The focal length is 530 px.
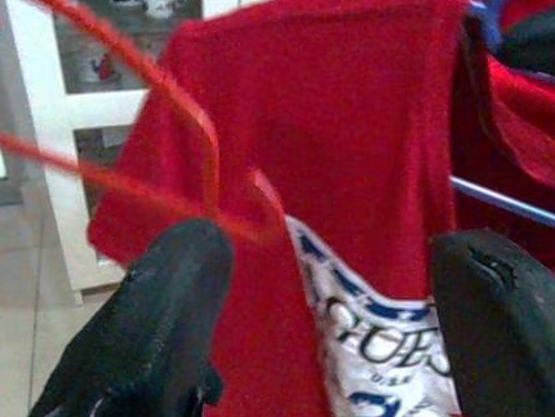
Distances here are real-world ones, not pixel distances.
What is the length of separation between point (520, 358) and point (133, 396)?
0.157 ft

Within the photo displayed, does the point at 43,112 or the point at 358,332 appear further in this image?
the point at 43,112

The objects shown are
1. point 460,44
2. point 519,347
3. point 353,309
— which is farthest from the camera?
point 353,309

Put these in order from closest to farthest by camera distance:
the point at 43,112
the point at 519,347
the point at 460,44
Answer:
the point at 519,347 → the point at 460,44 → the point at 43,112

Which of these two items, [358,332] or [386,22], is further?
[358,332]

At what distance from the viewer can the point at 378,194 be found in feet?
0.881

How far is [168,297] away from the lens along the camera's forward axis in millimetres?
74

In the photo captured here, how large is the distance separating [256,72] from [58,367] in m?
0.227

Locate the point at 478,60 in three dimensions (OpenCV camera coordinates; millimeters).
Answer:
(89, -66, 230)

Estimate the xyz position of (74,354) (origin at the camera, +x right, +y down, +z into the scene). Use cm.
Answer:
(-2.6, 1.9, 6.8)

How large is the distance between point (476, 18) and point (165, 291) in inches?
7.76

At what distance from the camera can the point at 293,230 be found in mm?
323

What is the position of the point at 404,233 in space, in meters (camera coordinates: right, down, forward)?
(0.065, 0.013, 0.267)

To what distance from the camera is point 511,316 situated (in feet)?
0.227

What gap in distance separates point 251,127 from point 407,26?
3.91 inches

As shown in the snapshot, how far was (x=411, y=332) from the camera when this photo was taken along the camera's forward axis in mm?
318

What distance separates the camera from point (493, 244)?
0.276 ft

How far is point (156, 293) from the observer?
0.075m

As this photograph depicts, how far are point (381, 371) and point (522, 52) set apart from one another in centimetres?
22.8

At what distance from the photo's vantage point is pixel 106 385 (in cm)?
6.1

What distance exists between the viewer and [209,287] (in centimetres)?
8.7

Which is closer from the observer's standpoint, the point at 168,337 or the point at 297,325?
the point at 168,337

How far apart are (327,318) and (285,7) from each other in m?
0.196
